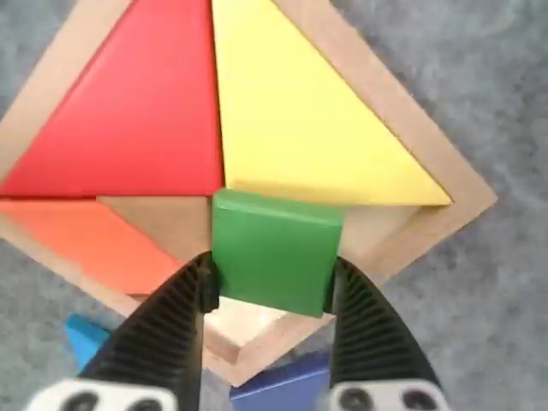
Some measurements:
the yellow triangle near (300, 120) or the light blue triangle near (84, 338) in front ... the yellow triangle
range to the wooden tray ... 4.8 inches
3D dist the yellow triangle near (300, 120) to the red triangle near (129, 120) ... 1.9 inches
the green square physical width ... 1.4 inches
